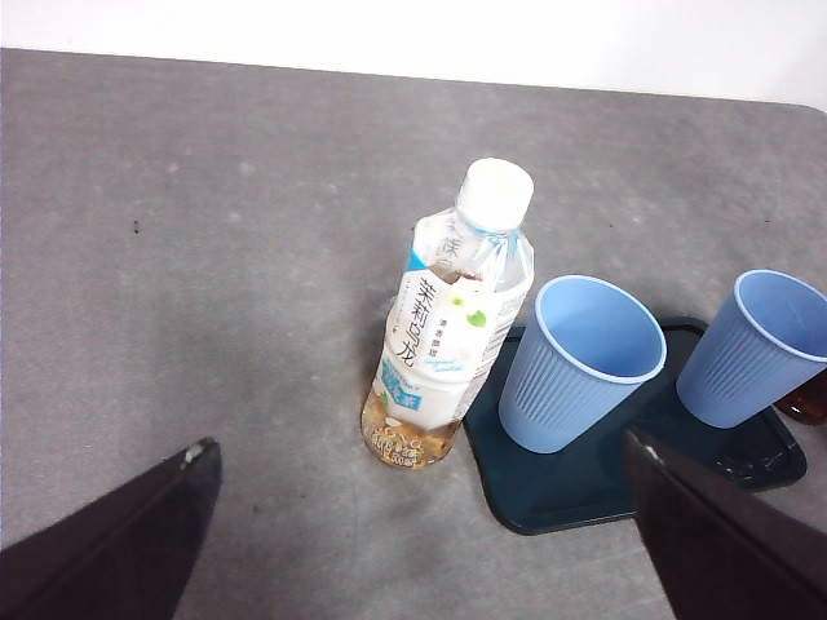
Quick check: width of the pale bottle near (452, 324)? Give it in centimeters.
5.9
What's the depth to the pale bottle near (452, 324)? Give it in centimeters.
27.8
